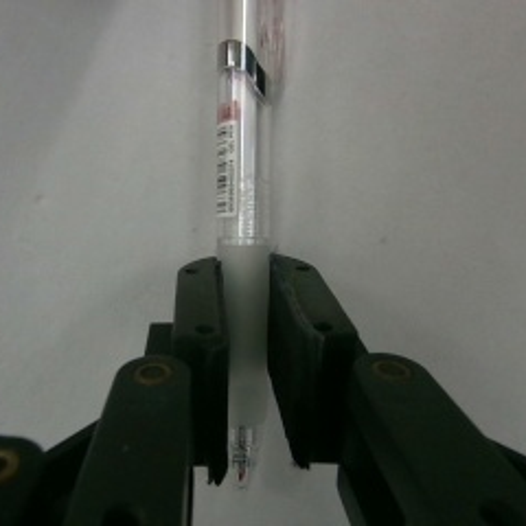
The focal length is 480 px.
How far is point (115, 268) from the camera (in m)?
0.11
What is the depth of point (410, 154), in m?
0.11
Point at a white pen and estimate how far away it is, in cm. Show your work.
Position in the image: (237, 132)
Edges: (217, 242), (270, 243)
Apparent size = √((270 - 217)² + (243 - 242)²) = 53 px
Physical size ≈ 1.1 cm
Depth = focal length · physical size / apparent size = 480 · 1.1 / 53 = 10.0 cm
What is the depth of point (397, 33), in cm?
11.2
